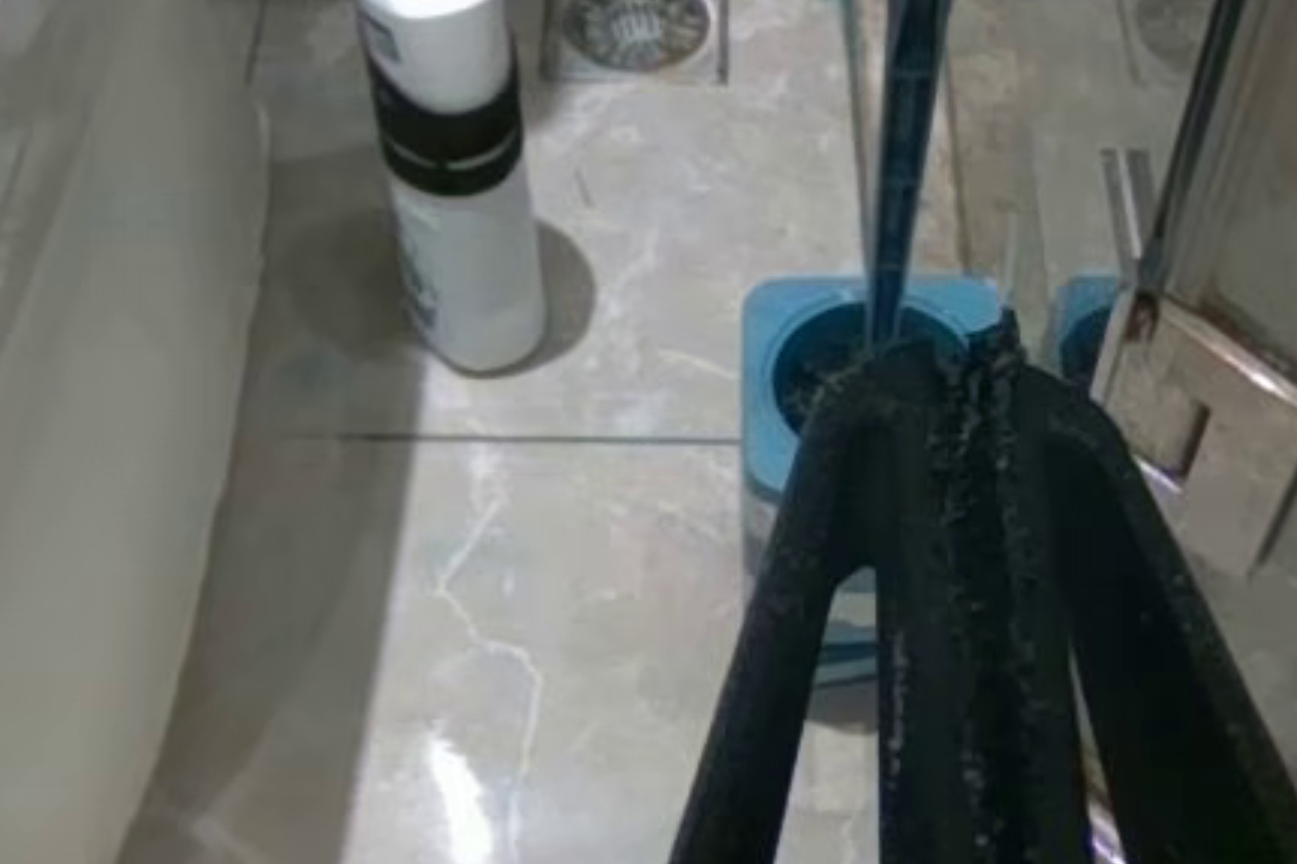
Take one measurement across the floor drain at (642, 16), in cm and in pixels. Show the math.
Physical size ≈ 9.1 cm
Opposite edges: (555, 16), (717, 16)
Size in pixels = 717 - 555 = 162 px
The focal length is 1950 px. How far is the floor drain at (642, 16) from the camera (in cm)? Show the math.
Depth = focal length · physical size / size in pixels = 1950 · 9.1 / 162 = 109.5 cm
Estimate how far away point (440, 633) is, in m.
0.876
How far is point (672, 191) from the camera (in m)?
1.020
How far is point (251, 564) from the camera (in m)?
0.889
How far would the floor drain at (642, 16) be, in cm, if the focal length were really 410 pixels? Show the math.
Depth = focal length · physical size / size in pixels = 410 · 9.1 / 162 = 23.0 cm
